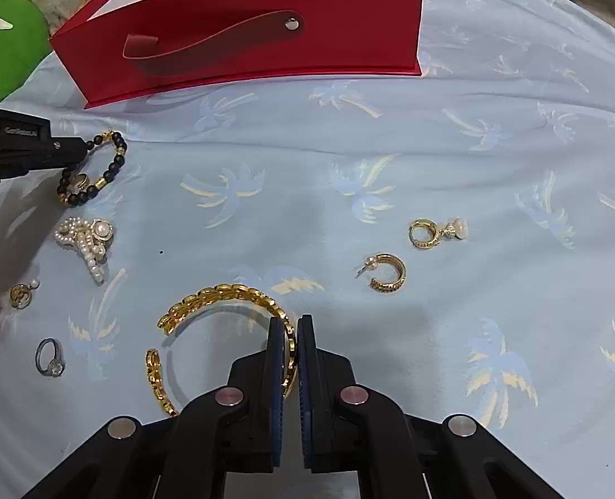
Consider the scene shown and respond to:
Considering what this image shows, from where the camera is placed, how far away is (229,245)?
16.5 cm

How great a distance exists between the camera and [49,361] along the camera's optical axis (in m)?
0.135

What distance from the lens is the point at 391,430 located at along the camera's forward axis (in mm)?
68

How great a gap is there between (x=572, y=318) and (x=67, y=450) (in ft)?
0.788

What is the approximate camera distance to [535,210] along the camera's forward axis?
160 millimetres

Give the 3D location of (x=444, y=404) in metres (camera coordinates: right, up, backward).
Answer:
(0.053, -0.059, -0.115)

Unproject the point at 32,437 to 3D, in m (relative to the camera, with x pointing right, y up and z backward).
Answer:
(-0.134, -0.094, -0.111)

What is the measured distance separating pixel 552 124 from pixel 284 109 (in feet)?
0.668

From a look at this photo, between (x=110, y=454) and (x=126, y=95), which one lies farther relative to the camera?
(x=126, y=95)

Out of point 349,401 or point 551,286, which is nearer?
point 349,401

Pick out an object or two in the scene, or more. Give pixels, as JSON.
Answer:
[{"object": "gold chain bracelet", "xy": [212, 304]}]

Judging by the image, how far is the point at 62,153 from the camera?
182mm

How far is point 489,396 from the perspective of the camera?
0.114 m

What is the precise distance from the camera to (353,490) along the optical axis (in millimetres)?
101

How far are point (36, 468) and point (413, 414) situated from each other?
0.175 m

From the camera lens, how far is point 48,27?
44.3 centimetres

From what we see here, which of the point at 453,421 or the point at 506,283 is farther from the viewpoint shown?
the point at 506,283

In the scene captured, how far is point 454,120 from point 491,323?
14.2 centimetres
